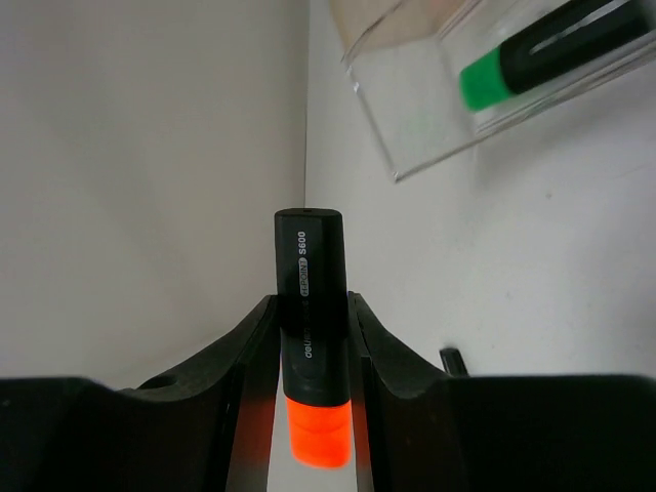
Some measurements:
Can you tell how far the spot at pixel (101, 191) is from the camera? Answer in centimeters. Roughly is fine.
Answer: 52
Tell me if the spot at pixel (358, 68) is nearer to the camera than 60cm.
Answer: yes
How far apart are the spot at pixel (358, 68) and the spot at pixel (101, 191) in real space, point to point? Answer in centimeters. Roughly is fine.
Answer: 42
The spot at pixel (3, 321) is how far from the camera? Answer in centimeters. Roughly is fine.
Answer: 61
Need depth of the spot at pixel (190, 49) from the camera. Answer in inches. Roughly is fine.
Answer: 17
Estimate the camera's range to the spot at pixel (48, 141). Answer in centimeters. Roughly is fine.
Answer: 43
